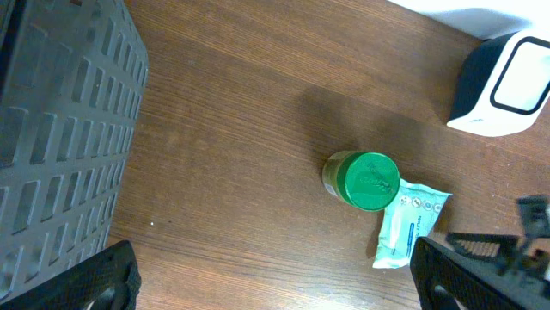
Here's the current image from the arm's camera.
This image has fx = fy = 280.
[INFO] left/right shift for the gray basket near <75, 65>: 11.7 centimeters left
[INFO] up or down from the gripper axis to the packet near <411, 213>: down
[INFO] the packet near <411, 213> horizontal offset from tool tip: 18.7 centimeters right
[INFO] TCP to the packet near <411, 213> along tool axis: 23.9 centimeters
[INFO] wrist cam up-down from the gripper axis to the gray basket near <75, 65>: 4.9 centimeters up
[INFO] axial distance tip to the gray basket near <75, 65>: 9.7 centimeters
